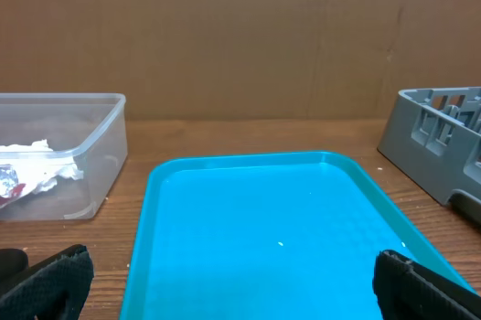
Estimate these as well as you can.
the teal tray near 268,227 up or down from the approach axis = down
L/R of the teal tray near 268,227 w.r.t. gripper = right
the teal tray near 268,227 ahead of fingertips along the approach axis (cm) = 20.3
